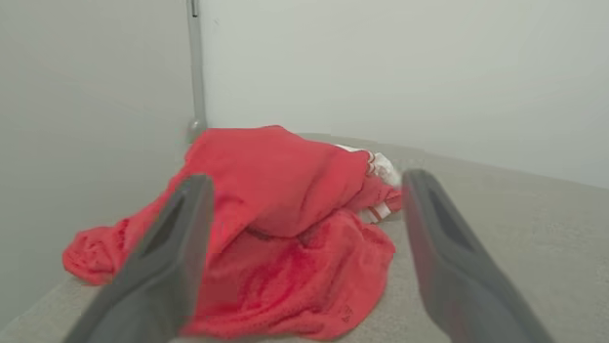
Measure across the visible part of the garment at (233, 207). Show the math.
Physical span ~ 13.9 cm
Edges: (217, 338), (244, 129)
Span in the image = sqrt((244 - 217)**2 + (338 - 129)**2) = 211 px
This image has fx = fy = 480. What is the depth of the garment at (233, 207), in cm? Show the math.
Distance from the camera = focal length * physical span / span in the image = 480 * 13.9 / 211 = 31.6 cm
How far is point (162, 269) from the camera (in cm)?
7.8
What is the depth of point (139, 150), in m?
0.784
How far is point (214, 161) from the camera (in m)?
0.295
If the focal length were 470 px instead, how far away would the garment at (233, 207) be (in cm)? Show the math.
Distance from the camera = focal length * physical span / span in the image = 470 * 13.9 / 211 = 31.0 cm
